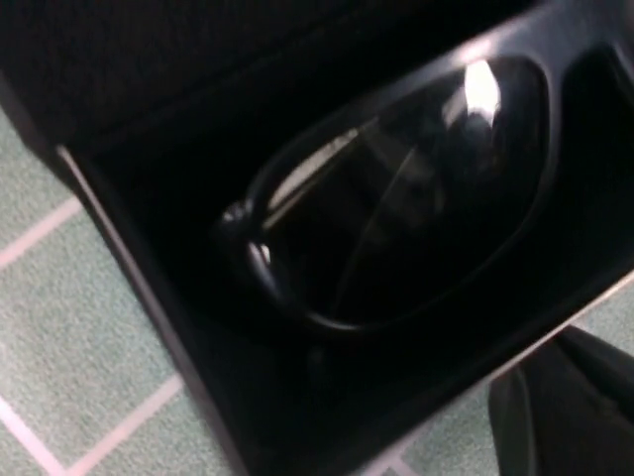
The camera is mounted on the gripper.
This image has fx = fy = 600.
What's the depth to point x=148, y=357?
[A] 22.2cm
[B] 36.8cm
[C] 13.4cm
[C] 13.4cm
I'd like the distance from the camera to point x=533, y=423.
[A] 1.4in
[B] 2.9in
[B] 2.9in
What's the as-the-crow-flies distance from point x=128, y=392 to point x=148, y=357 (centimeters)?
0.8cm.
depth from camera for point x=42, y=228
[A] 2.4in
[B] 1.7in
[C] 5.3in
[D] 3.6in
[C] 5.3in
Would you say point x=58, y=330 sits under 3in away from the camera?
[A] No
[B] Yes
[A] No
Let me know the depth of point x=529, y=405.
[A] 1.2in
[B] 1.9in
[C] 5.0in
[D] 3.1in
[D] 3.1in
